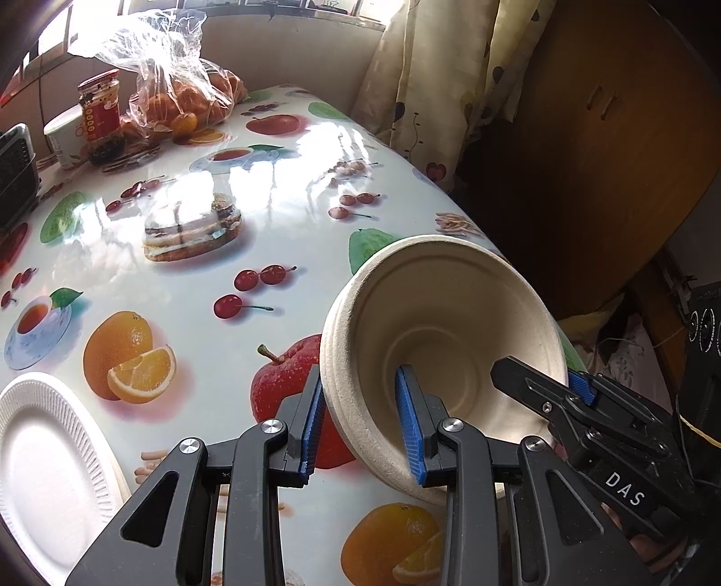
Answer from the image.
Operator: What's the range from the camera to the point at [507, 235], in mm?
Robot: Roughly 848 mm.
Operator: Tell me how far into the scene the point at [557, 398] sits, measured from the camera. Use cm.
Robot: I'd say 10.0 cm.
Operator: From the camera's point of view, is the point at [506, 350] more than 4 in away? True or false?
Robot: true
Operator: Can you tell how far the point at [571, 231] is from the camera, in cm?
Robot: Looks like 65.6 cm.
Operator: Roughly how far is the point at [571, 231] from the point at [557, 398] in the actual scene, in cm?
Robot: 83.8 cm
